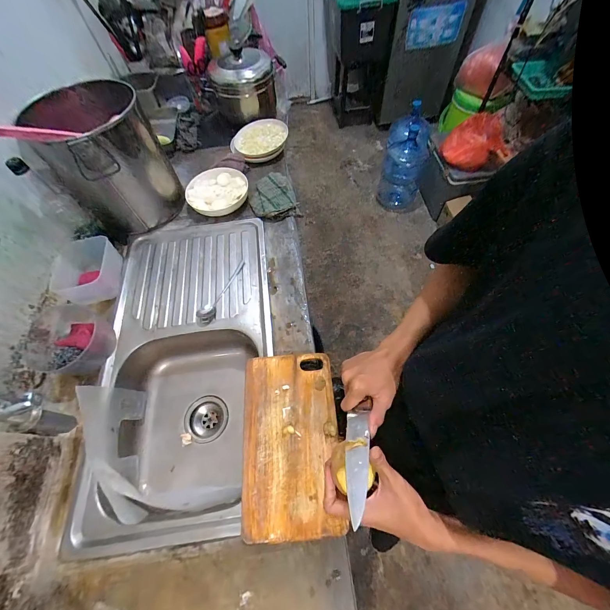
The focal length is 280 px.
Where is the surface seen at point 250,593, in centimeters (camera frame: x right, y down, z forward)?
(-8.8, 46.1, 44.1)

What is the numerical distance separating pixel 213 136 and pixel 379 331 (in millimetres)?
1145

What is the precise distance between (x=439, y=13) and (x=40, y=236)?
75.16 inches

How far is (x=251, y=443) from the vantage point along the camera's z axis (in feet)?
1.706

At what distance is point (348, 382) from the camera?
1.359 ft

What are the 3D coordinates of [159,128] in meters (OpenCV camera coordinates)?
(-0.541, -0.655, 1.024)

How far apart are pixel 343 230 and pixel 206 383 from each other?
1.255 meters

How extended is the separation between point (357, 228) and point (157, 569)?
63.09 inches

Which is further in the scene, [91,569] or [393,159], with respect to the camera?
[393,159]

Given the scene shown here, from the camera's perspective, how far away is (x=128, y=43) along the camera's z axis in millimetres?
931

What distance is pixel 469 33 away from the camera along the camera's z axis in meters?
1.549

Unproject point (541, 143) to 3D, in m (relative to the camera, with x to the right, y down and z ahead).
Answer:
(1.113, -0.761, 1.298)

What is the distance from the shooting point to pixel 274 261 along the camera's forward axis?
0.746 m

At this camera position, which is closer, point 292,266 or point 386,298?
point 292,266

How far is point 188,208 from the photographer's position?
0.821 m

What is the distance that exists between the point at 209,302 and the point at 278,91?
1.229 metres

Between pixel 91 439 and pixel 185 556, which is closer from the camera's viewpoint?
pixel 185 556

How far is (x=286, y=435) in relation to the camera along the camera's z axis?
52.9 centimetres

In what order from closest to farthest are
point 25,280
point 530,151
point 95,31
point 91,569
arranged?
point 91,569 → point 25,280 → point 95,31 → point 530,151

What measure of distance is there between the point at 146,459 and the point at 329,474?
486 mm

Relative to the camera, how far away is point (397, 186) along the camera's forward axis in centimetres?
162.7

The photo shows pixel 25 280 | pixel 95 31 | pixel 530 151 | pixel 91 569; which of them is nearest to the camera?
pixel 91 569

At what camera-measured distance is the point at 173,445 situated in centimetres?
65.6
